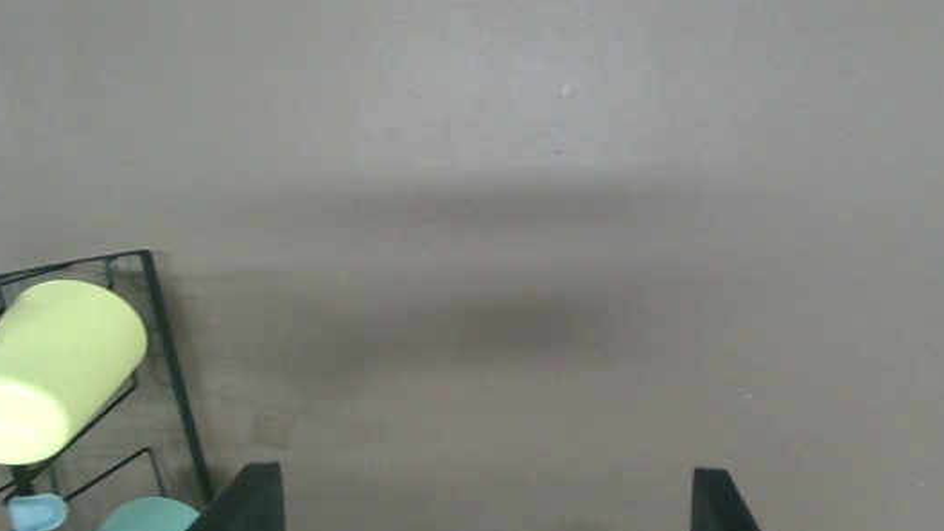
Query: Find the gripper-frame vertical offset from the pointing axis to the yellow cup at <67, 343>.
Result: Down 26 mm.
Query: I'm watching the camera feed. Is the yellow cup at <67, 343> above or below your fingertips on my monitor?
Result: Above.
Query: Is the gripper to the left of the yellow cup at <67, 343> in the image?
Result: No.
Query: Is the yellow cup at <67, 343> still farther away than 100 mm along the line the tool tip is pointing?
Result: Yes.
